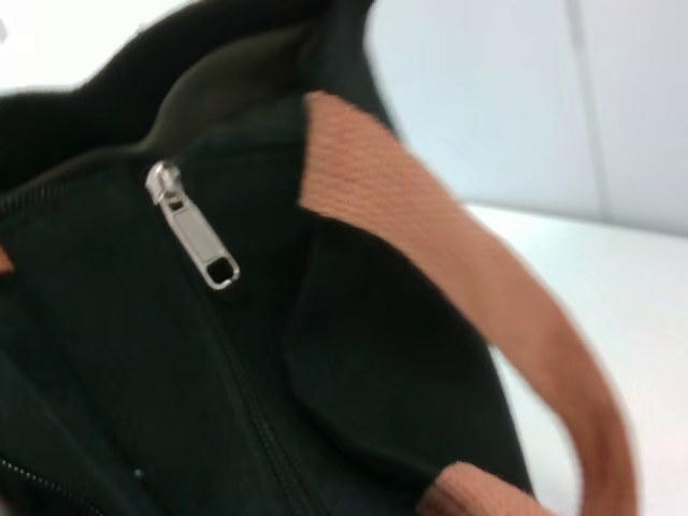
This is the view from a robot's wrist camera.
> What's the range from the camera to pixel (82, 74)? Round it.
0.75m
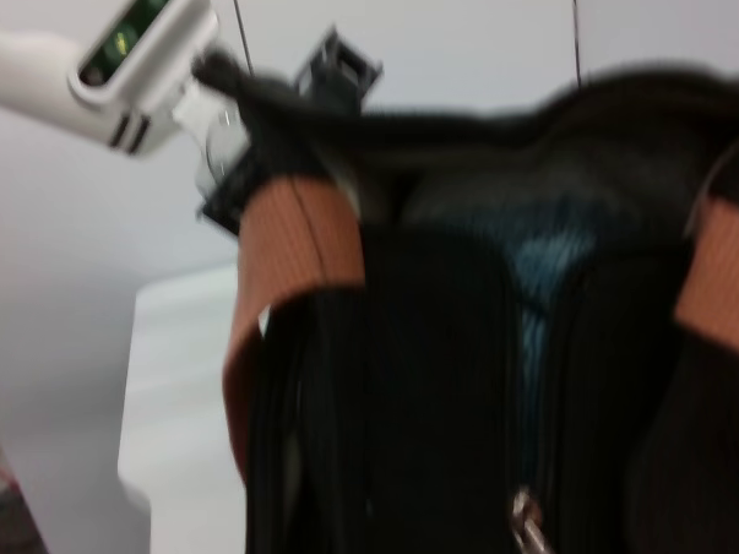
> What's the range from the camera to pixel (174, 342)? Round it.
0.77m
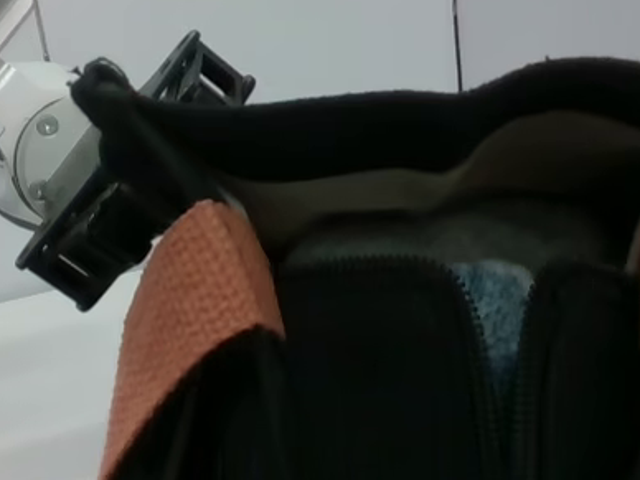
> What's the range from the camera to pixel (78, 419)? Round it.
0.72m
